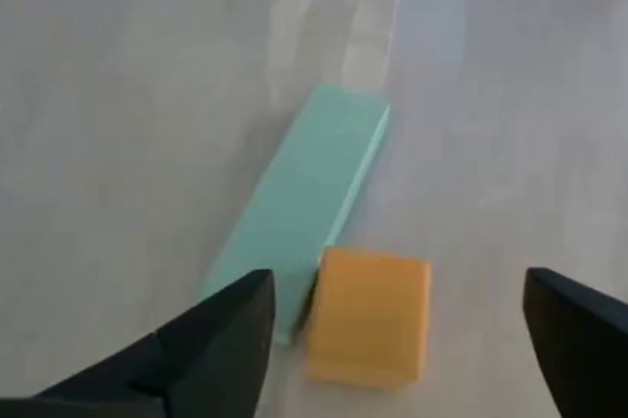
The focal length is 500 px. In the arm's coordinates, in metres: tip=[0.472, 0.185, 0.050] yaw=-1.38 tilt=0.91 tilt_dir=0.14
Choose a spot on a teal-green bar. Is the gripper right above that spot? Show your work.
Teal-green bar: at (302, 202)
Where the gripper would land: (402, 321)
Offset right in the image ≈ -0.027 m
Offset up in the image ≈ 0.040 m
Image right, in the arm's axes = (cos(yaw), sin(yaw)) = (cos(-1.38), sin(-1.38)) = (0.190, -0.982)
Image up, in the arm's axes = (-sin(yaw), cos(yaw)) = (0.982, 0.190)
Move = offset right × image right + offset up × image up = -0.027 × (0.190, -0.982) + 0.040 × (0.982, 0.190) = (0.034, 0.034) m
Target = tip + move = (0.472, 0.185) + (0.034, 0.034) = (0.506, 0.219) m
Distance to move = √(0.034² + 0.034²) = 0.048 m
Lined up (within 0.02 m)? 0.048 ≥ 0.02, so no
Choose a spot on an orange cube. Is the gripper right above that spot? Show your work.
Orange cube: at (368, 316)
Where the gripper would land: (402, 321)
Offset right in the image ≈ -0.008 m
Offset up in the image ≈ 0.001 m
Image right, in the arm's axes = (cos(yaw), sin(yaw)) = (cos(-1.38), sin(-1.38)) = (0.190, -0.982)
Image up, in the arm's axes = (-sin(yaw), cos(yaw)) = (0.982, 0.190)
Move = offset right × image right + offset up × image up = -0.008 × (0.190, -0.982) + 0.001 × (0.982, 0.190) = (-0.001, 0.008) m
Target = tip + move = (0.472, 0.185) + (-0.001, 0.008) = (0.471, 0.193) m
Distance to move = √((-0.001)² + 0.008²) = 0.008 m
Lined up (within 0.02 m)? 0.008 < 0.02, so yes
